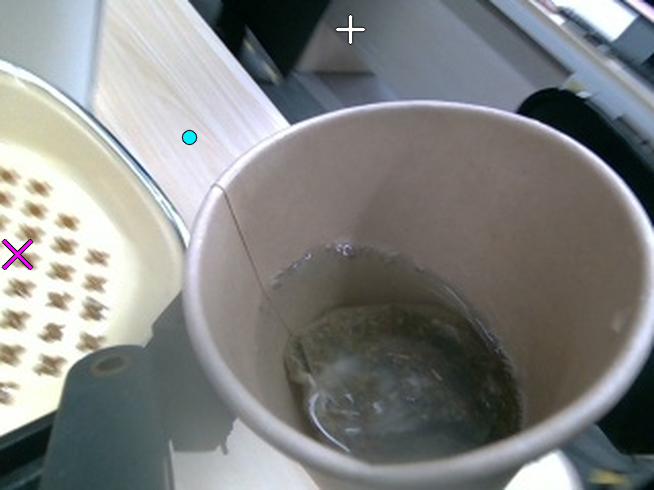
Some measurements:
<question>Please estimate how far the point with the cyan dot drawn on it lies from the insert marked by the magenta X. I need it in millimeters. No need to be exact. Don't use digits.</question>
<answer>two hundred forty-nine millimetres</answer>
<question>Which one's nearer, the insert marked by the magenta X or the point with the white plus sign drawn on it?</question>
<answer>the insert marked by the magenta X</answer>
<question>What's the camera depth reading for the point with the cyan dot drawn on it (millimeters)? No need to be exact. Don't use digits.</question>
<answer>three hundred eighty-five millimetres</answer>
